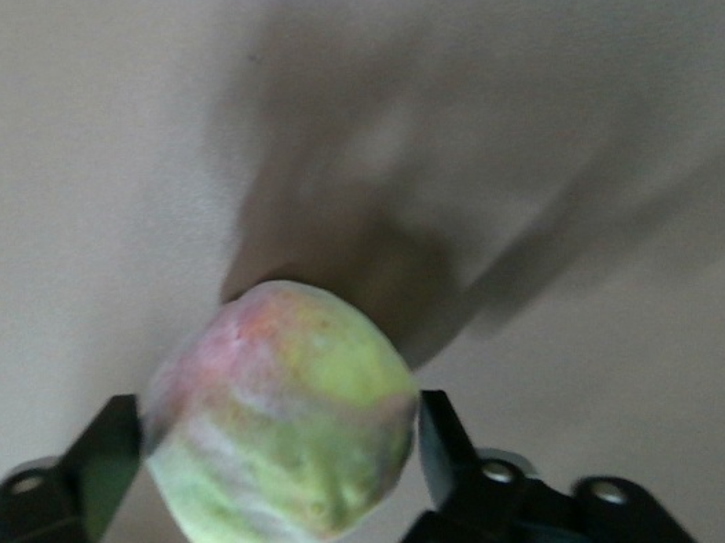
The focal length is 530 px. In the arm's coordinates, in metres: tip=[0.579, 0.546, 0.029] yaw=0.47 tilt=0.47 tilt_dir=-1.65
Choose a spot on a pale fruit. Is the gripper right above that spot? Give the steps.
Pale fruit: pixel (282, 413)
Spot straight below the gripper: (300, 359)
Error right in the image ≈ 0.010 m (measured in the arm's xy plane; from this camera angle, the point appears left of the landing spot)
Error up in the image ≈ 0.032 m (measured in the arm's xy plane; from this camera angle, the point appears below the landing spot)
Image right, in the arm's axes = (cos(yaw), sin(yaw)) = (cos(0.47), sin(0.47)) = (0.892, 0.453)
Image up, in the arm's axes = (-sin(yaw), cos(yaw)) = (-0.453, 0.892)
Move = error right × image right + error up × image up = 0.010 × (0.892, 0.453) + 0.032 × (-0.453, 0.892) = (-0.006, 0.033) m
New position = tip + move = (0.579, 0.546) + (-0.006, 0.033) = (0.573, 0.579) m
Length of the move = √((-0.006)² + 0.033²) = 0.034 m
Lined up (within 0.02 m)? 0.034 ≥ 0.02, so no
